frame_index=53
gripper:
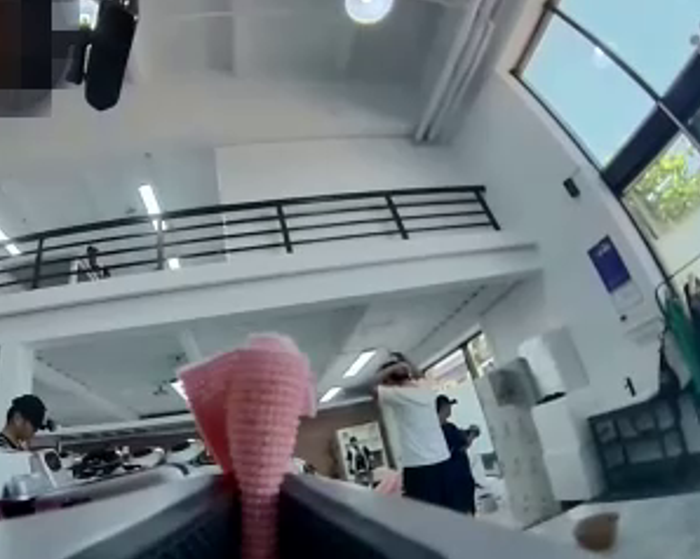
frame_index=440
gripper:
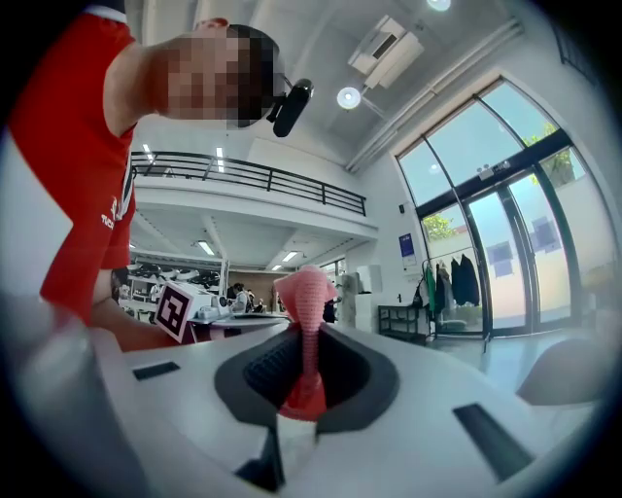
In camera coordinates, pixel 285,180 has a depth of 302 cm.
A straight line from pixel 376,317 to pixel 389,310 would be 32 cm long.
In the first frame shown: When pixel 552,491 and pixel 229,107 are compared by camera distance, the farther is pixel 229,107.
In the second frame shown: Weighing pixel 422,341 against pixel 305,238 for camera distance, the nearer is pixel 422,341.
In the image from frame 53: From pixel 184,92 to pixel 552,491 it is 677 cm.
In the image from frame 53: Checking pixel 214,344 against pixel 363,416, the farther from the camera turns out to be pixel 363,416.
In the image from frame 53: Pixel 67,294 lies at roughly 237 cm from the camera.
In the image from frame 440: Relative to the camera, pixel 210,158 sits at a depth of 232 cm.
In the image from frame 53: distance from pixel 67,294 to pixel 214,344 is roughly 186 cm
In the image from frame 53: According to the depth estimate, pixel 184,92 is 443 cm from the camera.
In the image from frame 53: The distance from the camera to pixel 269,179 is 409 cm.
